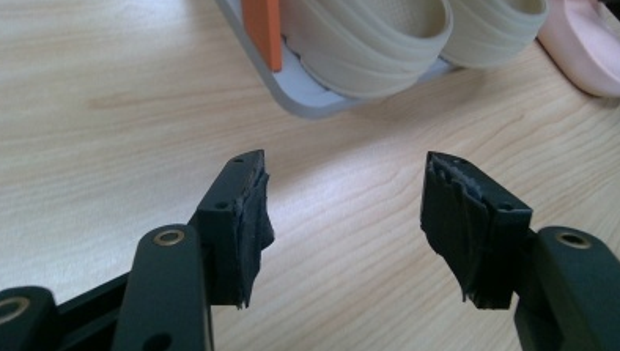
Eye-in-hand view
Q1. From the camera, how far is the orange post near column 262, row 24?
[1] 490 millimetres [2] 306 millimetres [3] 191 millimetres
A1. [3]

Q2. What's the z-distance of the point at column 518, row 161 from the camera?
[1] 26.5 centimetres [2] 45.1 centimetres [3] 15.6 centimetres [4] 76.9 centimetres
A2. [1]

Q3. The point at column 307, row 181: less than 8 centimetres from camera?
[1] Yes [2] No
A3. [2]

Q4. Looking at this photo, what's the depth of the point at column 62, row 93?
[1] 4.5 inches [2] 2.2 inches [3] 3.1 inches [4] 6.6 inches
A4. [4]

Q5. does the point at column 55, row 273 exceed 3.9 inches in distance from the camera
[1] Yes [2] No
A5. [1]

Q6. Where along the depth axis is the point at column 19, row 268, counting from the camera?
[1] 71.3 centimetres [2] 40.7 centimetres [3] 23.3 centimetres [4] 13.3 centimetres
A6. [4]

